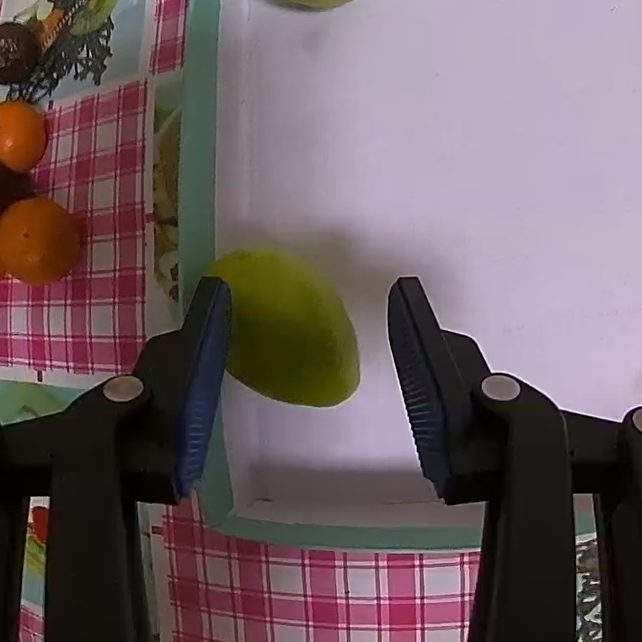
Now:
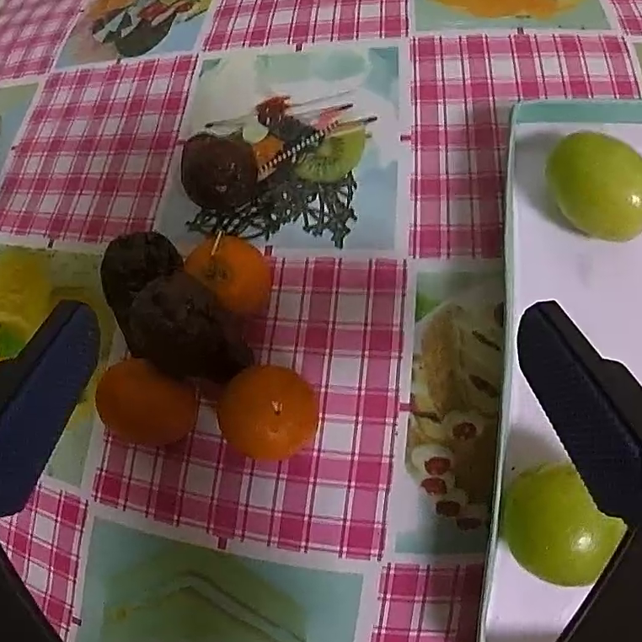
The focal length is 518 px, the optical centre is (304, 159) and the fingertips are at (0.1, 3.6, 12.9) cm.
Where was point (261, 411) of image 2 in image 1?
[17, 239]
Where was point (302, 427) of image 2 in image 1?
[52, 248]
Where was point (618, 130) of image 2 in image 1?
out of view
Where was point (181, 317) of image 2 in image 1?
out of view
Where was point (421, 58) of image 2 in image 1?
out of view
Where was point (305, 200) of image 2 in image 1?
[76, 53]
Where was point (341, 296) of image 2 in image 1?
[99, 127]
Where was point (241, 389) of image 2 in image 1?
[4, 223]
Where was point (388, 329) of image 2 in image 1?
[134, 145]
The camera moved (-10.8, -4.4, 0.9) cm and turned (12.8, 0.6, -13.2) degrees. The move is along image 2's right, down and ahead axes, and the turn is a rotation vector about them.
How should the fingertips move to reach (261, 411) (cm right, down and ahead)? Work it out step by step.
In image 1: (17, 239)
Lens distortion: too large to triangulate
Depth ≈ 16.0 cm
Right of the camera ≈ -1.5 cm
Down from the camera ≈ 8.5 cm
From the fingertips = (right, down, depth) − fingertips = (-1.5, 8.5, 16.0) − (0.1, 3.6, 12.9) = (-1.6, 4.9, 3.1) cm
Between the fingers? no
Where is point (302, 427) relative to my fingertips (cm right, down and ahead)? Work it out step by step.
In image 1: (52, 248)
Lens distortion: too large to triangulate
Depth ≈ 16.2 cm
Right of the camera ≈ 0.0 cm
Down from the camera ≈ 9.3 cm
From the fingertips = (right, down, depth) − fingertips = (0.0, 9.3, 16.2) − (0.1, 3.6, 12.9) = (-0.1, 5.7, 3.3) cm
Between the fingers? no
